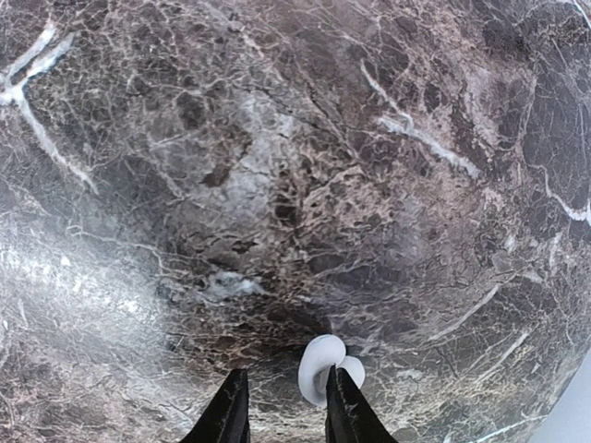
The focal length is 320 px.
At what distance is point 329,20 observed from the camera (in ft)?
0.27

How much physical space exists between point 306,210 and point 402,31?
69mm

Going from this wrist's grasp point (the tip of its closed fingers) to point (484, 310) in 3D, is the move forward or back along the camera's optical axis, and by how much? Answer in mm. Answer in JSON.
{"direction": "forward", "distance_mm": 27}

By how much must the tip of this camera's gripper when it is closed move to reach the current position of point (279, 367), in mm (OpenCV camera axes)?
(-3, 1, 13)

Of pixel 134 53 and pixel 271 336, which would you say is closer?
pixel 134 53

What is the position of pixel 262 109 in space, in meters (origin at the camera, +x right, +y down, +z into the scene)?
(-0.007, -0.032, 0.086)

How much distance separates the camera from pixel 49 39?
0.222ft

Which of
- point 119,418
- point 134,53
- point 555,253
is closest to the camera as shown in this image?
point 134,53

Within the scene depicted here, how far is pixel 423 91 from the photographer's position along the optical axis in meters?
0.09

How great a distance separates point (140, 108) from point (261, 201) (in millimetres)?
45

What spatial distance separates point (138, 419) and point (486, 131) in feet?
0.58

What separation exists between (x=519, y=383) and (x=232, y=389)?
0.615ft

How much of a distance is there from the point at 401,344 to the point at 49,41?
0.545ft

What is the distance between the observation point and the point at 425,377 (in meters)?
0.12

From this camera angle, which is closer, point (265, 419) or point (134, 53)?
point (134, 53)

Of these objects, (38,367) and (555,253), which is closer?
(38,367)

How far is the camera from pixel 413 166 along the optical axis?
0.10 metres

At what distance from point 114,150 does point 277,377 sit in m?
0.09

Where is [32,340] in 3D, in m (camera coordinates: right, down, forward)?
(-0.095, 0.044, 0.087)

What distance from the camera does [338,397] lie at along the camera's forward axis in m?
0.08

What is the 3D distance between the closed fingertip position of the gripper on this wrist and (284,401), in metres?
0.03

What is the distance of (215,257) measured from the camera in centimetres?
9.3

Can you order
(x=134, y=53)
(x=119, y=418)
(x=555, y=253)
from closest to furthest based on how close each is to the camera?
(x=134, y=53) < (x=119, y=418) < (x=555, y=253)

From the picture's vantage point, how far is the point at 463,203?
0.11 metres

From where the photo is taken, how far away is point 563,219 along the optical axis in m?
0.12

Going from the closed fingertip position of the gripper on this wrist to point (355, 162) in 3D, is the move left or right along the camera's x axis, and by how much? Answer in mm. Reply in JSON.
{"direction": "right", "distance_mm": 21}

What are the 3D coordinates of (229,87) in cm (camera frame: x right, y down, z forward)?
(-1.6, -3.8, 8.3)
